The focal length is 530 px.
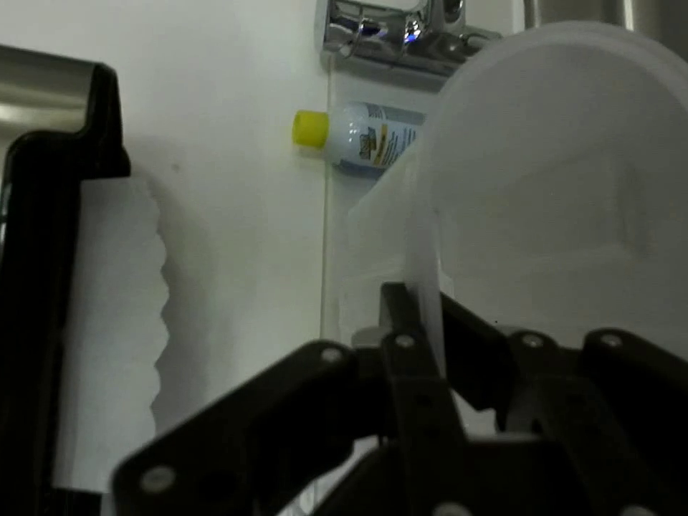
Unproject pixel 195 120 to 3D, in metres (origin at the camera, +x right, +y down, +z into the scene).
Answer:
(-0.141, -0.131, 0.492)

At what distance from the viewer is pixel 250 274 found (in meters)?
0.49

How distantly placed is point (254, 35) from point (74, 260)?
32.7 cm

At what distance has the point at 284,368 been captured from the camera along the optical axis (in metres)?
0.11

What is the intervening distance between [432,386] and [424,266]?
0.05m

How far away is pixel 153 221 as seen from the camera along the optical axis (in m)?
0.31

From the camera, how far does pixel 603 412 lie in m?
0.09

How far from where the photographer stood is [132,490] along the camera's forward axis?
3.11 inches

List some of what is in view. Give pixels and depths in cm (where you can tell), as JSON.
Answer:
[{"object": "bright yellow cap", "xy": [310, 128], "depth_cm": 48.2}, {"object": "bottle", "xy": [375, 135], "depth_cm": 48.5}, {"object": "container", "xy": [572, 179]}]

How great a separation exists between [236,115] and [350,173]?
126 millimetres

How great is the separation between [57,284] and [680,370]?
27.5 centimetres

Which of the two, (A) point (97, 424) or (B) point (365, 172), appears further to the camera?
(B) point (365, 172)

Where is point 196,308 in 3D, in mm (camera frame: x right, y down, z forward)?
(-134, 46, 469)

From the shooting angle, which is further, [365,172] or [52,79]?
[365,172]

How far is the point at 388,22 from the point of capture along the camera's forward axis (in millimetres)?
501

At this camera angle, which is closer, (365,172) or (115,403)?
(115,403)

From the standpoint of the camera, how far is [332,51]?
1.668 feet

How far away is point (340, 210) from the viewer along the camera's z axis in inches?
20.57
